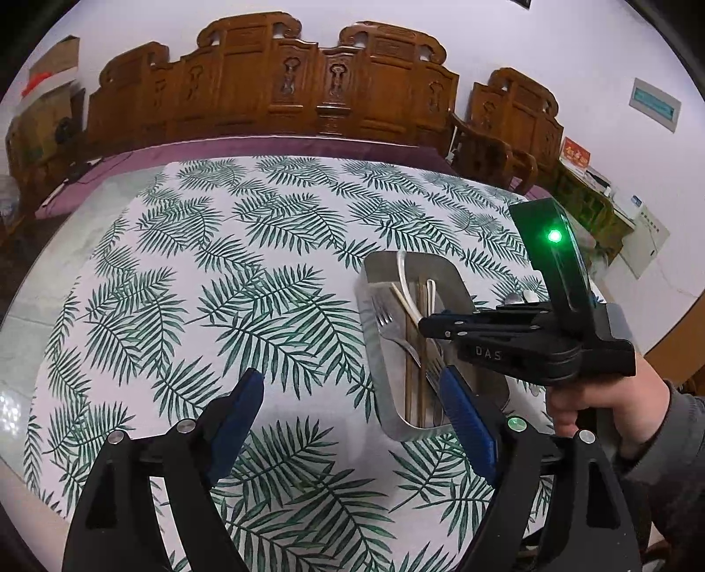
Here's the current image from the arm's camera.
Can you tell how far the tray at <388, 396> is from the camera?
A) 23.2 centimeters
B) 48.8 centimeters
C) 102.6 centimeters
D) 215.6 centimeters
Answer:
A)
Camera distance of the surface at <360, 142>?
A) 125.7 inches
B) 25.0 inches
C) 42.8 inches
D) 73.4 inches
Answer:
C)
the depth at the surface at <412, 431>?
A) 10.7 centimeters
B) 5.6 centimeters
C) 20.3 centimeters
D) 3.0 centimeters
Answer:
C)
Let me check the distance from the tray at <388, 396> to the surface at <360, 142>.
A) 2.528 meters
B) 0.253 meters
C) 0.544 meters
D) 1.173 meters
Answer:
D)
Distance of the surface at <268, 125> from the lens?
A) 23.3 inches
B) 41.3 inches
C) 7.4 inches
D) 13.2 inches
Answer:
B)
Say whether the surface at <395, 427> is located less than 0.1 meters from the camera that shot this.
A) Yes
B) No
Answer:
B)
